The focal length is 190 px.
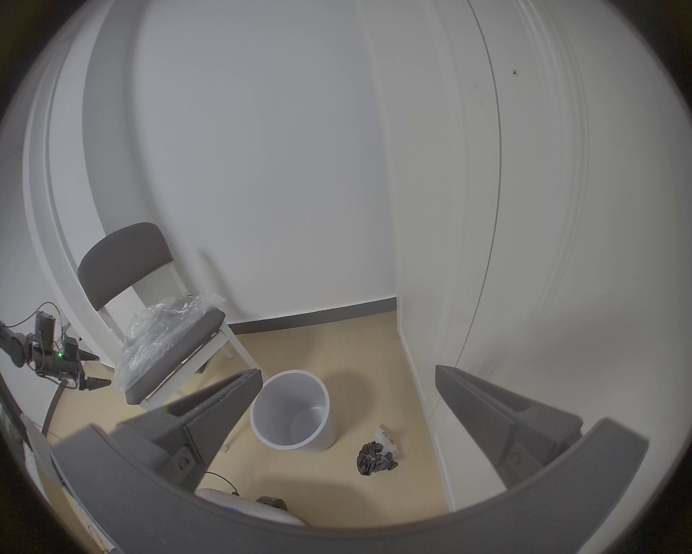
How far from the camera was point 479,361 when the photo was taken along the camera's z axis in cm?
18.9

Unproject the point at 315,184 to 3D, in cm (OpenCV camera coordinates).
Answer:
(-11.6, -34.7, 64.9)

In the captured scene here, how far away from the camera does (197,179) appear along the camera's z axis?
581 millimetres

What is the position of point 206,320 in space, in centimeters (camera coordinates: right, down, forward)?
(-41.6, 12.7, 46.9)

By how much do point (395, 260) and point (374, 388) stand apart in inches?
19.33

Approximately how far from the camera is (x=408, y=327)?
0.552m

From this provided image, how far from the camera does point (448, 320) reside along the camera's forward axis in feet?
0.892

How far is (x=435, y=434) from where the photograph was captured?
14.54 inches

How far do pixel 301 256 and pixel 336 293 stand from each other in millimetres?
251

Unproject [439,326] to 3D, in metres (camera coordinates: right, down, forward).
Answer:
(0.169, 0.088, 0.310)

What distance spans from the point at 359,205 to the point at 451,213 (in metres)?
0.535

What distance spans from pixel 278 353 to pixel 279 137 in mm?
945

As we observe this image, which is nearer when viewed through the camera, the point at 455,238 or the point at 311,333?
the point at 455,238

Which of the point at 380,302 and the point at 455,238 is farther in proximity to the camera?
the point at 380,302

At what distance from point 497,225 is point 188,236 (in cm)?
105.4

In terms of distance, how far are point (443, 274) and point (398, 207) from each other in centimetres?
24.1

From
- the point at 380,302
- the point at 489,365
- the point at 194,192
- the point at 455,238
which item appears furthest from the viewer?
the point at 380,302

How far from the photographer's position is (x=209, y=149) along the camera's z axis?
0.529m

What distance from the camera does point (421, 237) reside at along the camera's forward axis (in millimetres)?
328

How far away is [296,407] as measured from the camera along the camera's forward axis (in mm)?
577

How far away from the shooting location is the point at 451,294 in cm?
25.2

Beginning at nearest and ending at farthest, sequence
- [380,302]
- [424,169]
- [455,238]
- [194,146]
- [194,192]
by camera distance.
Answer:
[455,238]
[424,169]
[194,146]
[194,192]
[380,302]
